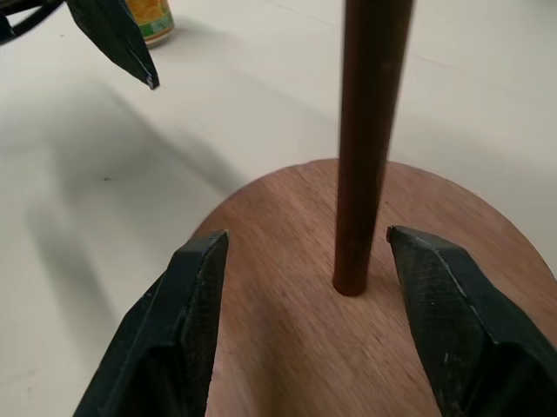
Input: So how far away from us is the rod in this picture? Give it in cm. Answer in JSON.
Output: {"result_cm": 7.3}
Input: Is the surface at (295, 281) in excess of 7.1 cm from the lens? Answer in JSON.
Output: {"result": true}
